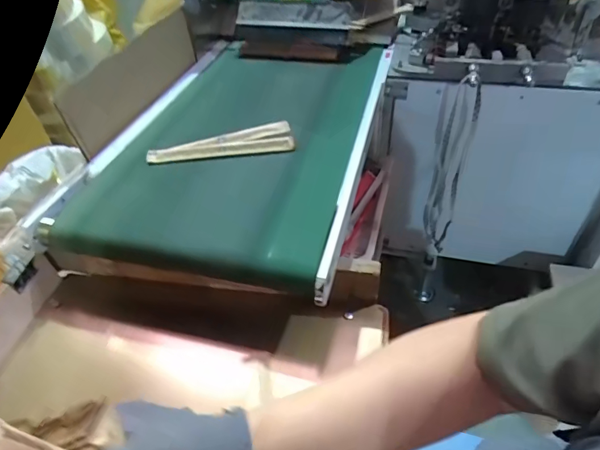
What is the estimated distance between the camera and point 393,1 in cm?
90.2

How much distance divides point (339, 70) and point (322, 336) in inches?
21.28

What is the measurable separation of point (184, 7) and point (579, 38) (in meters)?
0.797

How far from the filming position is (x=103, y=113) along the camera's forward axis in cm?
99.3

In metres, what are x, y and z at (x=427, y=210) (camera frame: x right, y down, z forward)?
(0.310, -0.035, 1.033)

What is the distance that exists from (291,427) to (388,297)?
36.45 inches

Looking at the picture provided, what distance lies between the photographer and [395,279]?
121.7 centimetres

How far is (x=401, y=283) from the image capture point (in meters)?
1.210

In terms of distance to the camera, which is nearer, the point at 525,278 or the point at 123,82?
the point at 123,82

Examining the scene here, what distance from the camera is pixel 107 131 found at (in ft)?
3.402

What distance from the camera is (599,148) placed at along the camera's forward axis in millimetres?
902

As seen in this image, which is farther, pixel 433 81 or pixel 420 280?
pixel 420 280

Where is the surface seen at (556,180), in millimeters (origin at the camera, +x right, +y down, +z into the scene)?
(588, -101, 974)

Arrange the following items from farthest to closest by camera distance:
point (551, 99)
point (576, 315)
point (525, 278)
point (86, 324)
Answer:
point (525, 278)
point (551, 99)
point (86, 324)
point (576, 315)

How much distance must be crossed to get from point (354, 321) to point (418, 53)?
1.869 feet

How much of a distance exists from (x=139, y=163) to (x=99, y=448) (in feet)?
1.681

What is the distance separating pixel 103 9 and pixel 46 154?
93.3 cm

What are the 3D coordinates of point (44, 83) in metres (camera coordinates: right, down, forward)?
(-0.867, -0.479, 1.442)

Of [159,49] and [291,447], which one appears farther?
[159,49]

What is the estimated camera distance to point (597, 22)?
0.871 meters

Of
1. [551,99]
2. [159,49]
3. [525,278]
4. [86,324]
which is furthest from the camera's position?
[525,278]

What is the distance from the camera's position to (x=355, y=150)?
2.266 feet

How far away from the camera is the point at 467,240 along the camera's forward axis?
1104 mm
